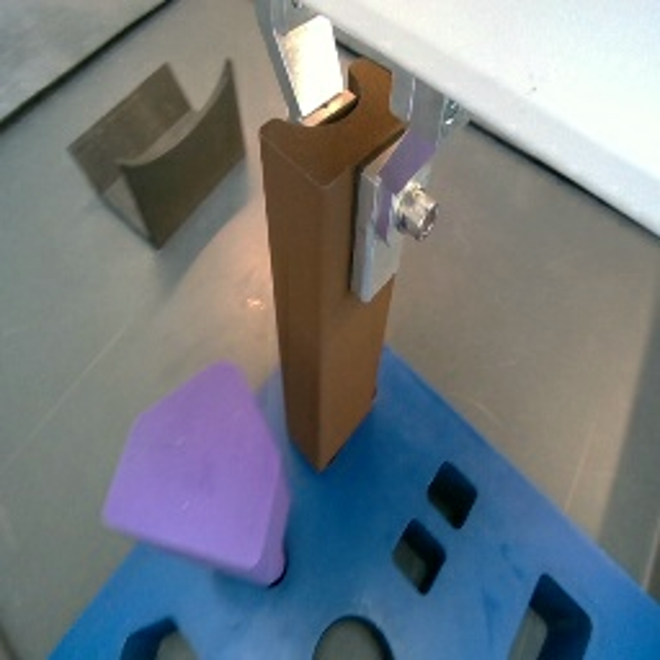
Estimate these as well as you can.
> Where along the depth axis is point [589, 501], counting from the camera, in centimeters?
27.4 cm
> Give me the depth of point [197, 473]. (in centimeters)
13.2 cm
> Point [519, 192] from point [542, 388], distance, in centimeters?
15.7 cm
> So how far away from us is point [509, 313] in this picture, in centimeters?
33.4 cm
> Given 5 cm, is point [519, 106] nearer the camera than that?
No
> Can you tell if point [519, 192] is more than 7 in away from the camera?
Yes
